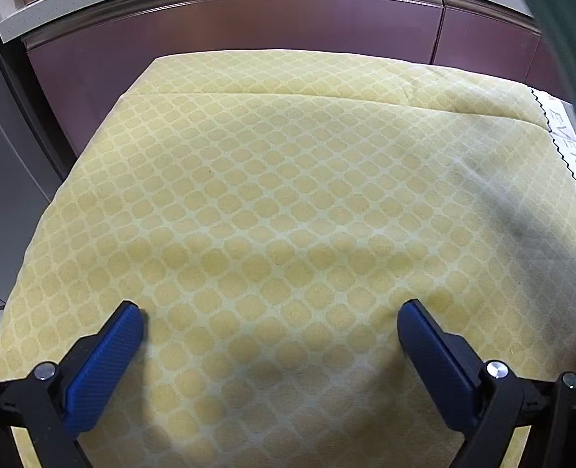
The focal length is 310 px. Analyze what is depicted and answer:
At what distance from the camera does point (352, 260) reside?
0.129 metres

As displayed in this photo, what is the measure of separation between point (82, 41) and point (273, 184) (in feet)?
1.433

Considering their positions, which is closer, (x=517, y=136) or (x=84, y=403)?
(x=84, y=403)

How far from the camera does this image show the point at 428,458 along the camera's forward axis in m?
0.083

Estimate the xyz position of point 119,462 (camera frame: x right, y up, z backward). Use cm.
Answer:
(-5.8, -8.4, -7.8)

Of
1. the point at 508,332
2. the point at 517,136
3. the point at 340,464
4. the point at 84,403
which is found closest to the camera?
the point at 84,403

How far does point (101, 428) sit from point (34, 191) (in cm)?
54.0

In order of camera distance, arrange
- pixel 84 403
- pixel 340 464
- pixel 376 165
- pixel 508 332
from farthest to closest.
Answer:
pixel 376 165
pixel 508 332
pixel 340 464
pixel 84 403

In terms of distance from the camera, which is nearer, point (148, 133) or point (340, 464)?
point (340, 464)

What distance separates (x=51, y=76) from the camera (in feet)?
1.153

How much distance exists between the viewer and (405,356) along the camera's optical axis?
0.349 feet

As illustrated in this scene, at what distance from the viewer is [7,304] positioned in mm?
105

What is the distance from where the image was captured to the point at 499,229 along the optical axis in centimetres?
13.9

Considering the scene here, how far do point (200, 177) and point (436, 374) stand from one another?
0.135 m

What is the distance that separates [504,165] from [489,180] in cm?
2.6

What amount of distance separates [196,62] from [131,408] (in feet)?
0.795

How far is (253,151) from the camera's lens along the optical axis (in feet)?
0.532

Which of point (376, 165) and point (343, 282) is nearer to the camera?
point (343, 282)

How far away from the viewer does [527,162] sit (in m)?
0.171

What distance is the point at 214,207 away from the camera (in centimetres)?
14.2

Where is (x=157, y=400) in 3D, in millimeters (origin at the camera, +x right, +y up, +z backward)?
(-45, -61, -94)

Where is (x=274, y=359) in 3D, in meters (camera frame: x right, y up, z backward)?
(-0.005, -0.045, -0.106)

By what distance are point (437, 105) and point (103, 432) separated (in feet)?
0.883
